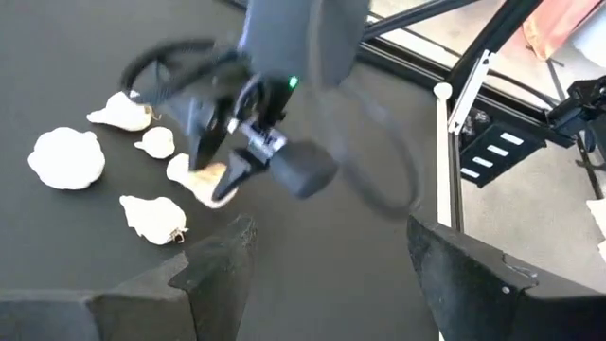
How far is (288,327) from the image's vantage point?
0.296 m

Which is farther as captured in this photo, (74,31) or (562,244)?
(562,244)

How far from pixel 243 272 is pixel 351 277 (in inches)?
10.90

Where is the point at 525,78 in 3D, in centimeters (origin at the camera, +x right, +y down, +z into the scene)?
(211.1, -91.8, 290.8)

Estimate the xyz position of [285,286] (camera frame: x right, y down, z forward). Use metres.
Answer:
(-0.021, 0.116, 0.317)

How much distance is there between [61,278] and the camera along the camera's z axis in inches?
10.48

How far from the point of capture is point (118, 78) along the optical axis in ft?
1.323

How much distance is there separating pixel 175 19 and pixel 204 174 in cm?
34.4

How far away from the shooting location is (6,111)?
13.19 inches

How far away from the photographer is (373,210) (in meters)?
0.402

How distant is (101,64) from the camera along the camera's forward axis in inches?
16.06

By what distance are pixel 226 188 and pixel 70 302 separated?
251 mm

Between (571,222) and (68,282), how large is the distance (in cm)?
240.4

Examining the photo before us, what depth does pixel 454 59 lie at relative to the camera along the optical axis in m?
0.665

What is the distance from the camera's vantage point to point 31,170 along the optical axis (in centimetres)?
30.8

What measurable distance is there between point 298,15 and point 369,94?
41.7 cm

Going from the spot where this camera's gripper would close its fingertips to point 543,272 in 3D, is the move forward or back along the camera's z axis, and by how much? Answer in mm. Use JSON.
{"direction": "back", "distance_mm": 44}

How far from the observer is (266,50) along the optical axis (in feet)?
0.516

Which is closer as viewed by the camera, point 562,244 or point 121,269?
point 121,269

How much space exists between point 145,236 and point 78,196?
0.090 meters

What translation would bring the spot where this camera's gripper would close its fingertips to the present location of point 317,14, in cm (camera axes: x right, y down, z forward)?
(-0.4, -9.6, 3.8)

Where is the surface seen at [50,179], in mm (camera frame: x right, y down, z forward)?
(-241, 5, 286)

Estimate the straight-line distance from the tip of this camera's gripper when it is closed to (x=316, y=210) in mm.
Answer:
269

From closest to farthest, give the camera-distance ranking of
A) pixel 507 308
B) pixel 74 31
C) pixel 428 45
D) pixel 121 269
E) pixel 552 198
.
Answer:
pixel 507 308
pixel 121 269
pixel 74 31
pixel 428 45
pixel 552 198

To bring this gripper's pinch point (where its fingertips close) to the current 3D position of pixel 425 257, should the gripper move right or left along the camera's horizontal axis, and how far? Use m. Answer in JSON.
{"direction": "right", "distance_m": 0.026}

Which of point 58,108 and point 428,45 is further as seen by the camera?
point 428,45

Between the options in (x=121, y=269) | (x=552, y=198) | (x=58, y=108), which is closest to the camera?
(x=121, y=269)
